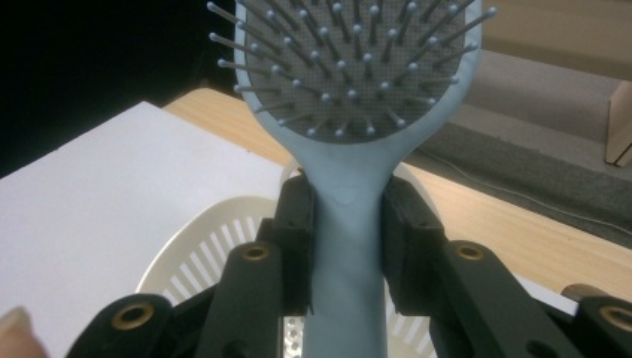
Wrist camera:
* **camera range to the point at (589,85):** 1.735 m
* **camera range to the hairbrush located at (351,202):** 0.090 m
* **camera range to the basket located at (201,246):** 0.191 m
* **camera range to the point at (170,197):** 0.333 m
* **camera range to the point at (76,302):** 0.256 m
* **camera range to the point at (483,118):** 1.557 m
